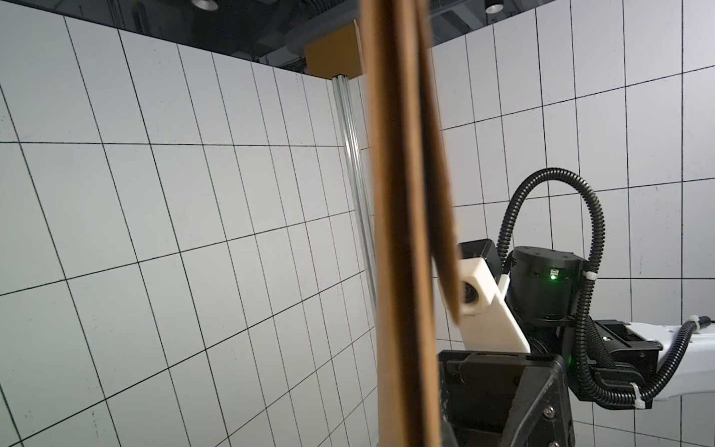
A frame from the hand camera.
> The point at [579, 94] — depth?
57.7 centimetres
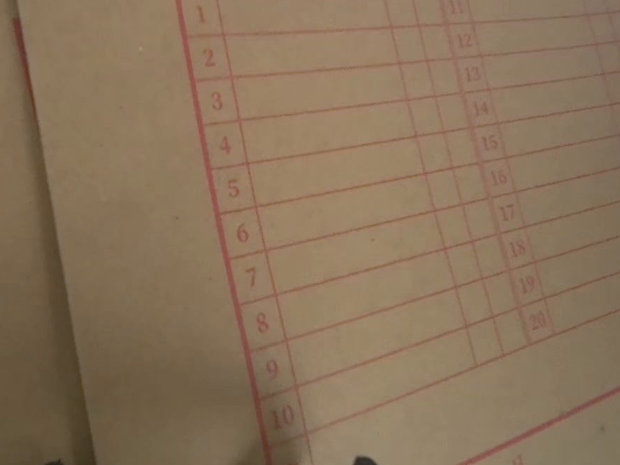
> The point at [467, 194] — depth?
15.0 centimetres
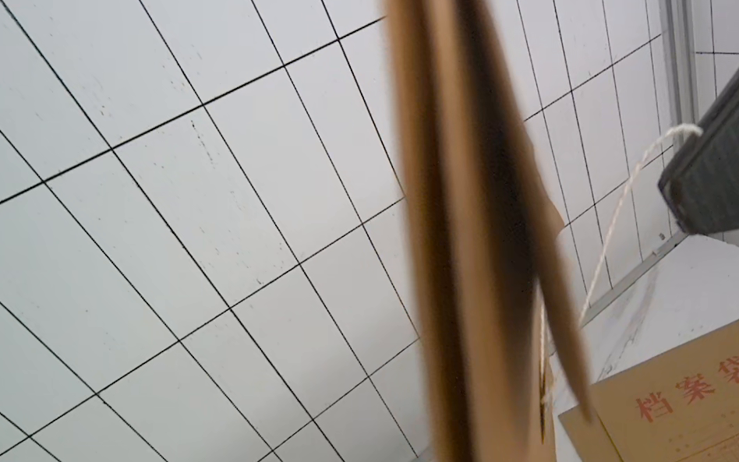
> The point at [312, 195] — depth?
56.3 centimetres
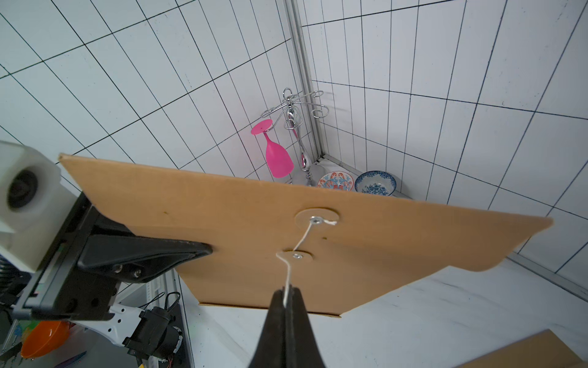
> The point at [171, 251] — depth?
15.3 centimetres
